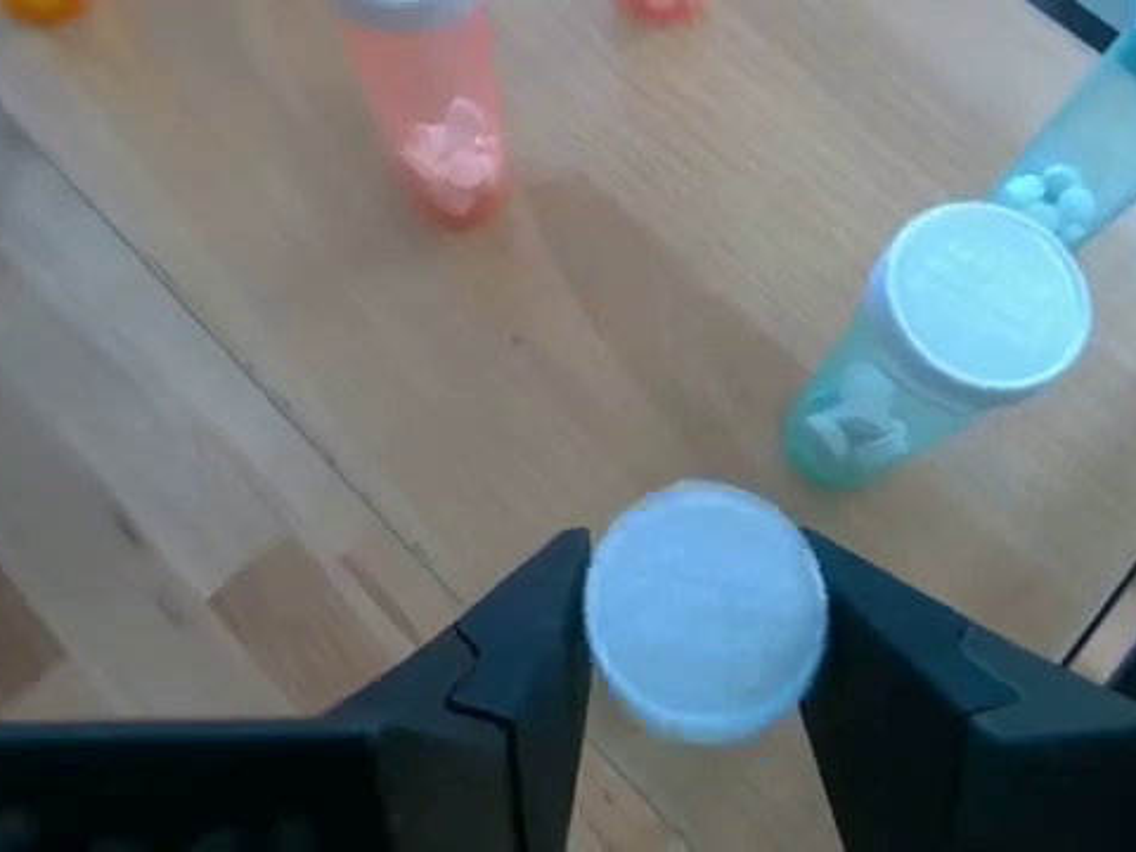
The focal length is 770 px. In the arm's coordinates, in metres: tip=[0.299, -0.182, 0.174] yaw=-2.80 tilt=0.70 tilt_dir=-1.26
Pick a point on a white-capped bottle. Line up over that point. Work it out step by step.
White-capped bottle: at (706, 602)
Going straight down, the gripper lands at: (698, 558)
Error right in the picture ≈ -0.003 m
Error up in the picture ≈ -0.009 m
Picture right, in the arm's axes = (cos(yaw), sin(yaw)) = (cos(-2.80), sin(-2.80)) = (-0.942, -0.335)
Picture up, in the arm's axes = (-sin(yaw), cos(yaw)) = (0.335, -0.942)
Move = error right × picture right + error up × picture up = -0.003 × (-0.942, -0.335) + (-0.009) × (0.335, -0.942) = (0.000, 0.009) m
New position = tip + move = (0.299, -0.182) + (0.000, 0.009) = (0.299, -0.173) m
Distance to move = √(0.000² + 0.009²) = 0.009 m
Lined up before moving (within 0.02 m)? 0.009 < 0.02, so yes
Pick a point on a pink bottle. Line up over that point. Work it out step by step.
Pink bottle: at (427, 107)
Going straight down, the gripper lands at: (698, 558)
Error right in the picture ≈ -0.046 m
Error up in the picture ≈ 0.081 m
Picture right, in the arm's axes = (cos(yaw), sin(yaw)) = (cos(-2.80), sin(-2.80)) = (-0.942, -0.335)
Picture up, in the arm's axes = (-sin(yaw), cos(yaw)) = (0.335, -0.942)
Move = error right × picture right + error up × picture up = -0.046 × (-0.942, -0.335) + 0.081 × (0.335, -0.942) = (0.070, -0.061) m
New position = tip + move = (0.299, -0.182) + (0.070, -0.061) = (0.369, -0.243) m
Distance to move = √(0.070² + (-0.061)²) = 0.093 m
Lined up before moving (within 0.02 m)? 0.093 ≥ 0.02, so no
